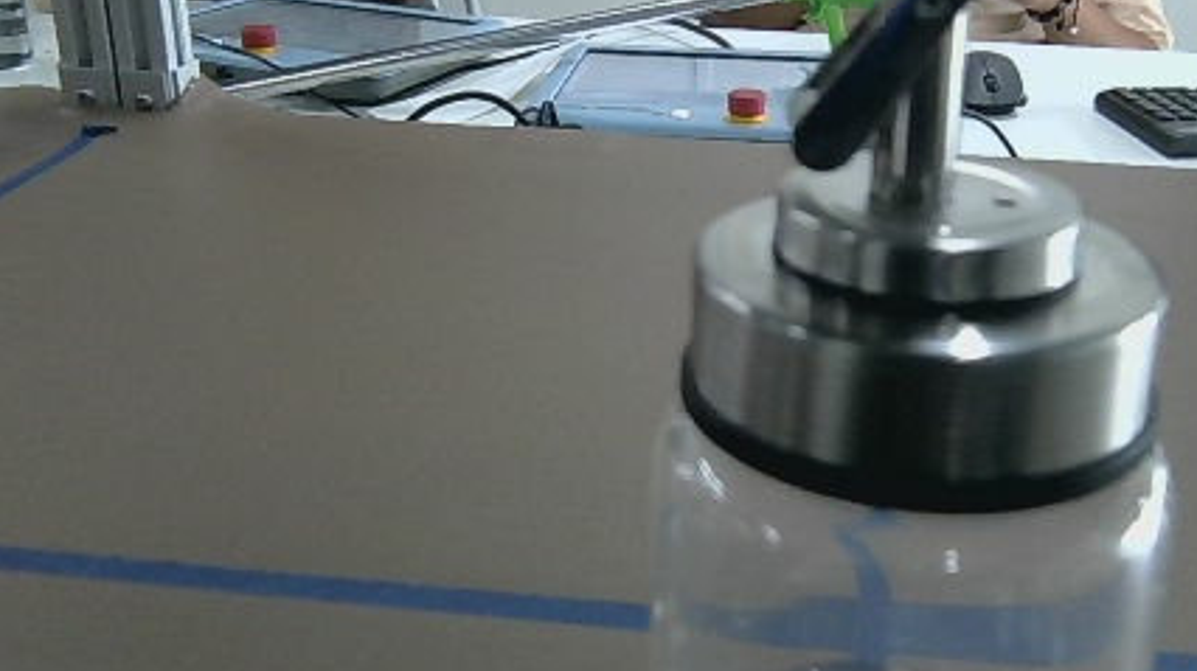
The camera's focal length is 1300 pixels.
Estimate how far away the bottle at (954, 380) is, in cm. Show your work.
Actual size ≈ 4.8 cm
Edges: (684, 380), (1150, 380)
Size in pixels = 1150 - 684 = 466 px
Distance = focal length × actual size / size in pixels = 1300 × 4.8 / 466 = 13.4 cm
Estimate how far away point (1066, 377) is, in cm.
12.3
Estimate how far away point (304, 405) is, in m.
0.436
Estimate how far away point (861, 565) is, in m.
0.129
